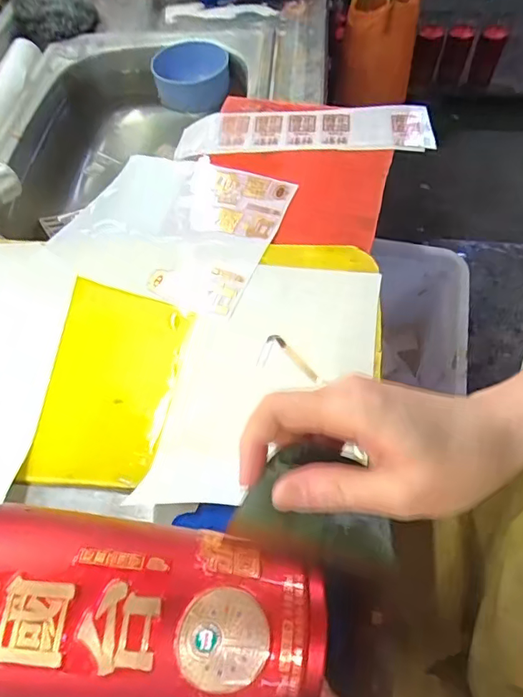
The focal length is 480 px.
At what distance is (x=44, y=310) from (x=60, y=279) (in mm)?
36

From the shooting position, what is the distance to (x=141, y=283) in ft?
1.494

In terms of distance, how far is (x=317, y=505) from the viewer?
236 millimetres

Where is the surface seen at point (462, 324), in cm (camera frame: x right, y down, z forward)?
(47.9, -5.7, 113.9)

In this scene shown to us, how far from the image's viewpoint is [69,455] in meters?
0.374

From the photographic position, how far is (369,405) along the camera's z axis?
23.2 cm

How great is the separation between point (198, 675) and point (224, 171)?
0.483 m

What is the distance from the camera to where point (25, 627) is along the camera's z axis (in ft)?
0.629

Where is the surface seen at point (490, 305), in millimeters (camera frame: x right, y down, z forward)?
(568, -106, 1186)

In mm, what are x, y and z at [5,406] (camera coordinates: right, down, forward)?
(-218, 49, 407)

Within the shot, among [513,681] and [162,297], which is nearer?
[513,681]

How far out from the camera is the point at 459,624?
36.1 centimetres

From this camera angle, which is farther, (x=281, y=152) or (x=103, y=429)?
(x=281, y=152)

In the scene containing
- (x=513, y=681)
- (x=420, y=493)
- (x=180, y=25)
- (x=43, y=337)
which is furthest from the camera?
(x=180, y=25)

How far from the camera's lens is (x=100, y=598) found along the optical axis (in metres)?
0.200

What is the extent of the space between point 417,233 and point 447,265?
49.1cm

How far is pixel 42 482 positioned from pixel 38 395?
82 millimetres

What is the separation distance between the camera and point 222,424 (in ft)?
1.282

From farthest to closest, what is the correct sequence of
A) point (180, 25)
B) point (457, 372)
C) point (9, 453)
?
point (457, 372) > point (180, 25) > point (9, 453)

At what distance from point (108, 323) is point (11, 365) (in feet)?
0.300

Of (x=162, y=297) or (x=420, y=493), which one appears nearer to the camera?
(x=420, y=493)

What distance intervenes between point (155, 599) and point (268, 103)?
575 millimetres

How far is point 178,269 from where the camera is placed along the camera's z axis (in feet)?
1.509
